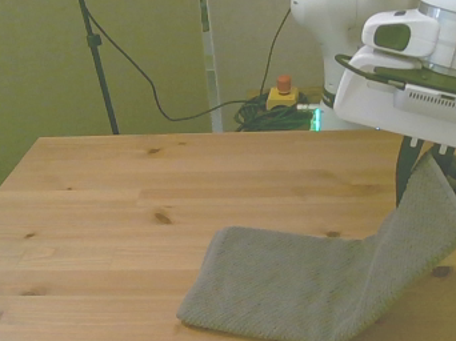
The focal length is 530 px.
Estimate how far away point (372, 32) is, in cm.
47.0
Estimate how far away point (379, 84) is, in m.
0.504
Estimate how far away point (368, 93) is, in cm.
50.9
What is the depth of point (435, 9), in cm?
44.8
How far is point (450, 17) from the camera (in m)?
0.437
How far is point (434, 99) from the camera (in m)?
0.494
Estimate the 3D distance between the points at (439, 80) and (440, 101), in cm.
2.8
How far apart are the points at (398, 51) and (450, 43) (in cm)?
4.5
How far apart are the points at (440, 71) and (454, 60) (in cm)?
2.1
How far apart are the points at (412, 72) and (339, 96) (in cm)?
7.3
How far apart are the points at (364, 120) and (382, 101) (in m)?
0.026
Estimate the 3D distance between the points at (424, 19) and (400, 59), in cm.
4.0
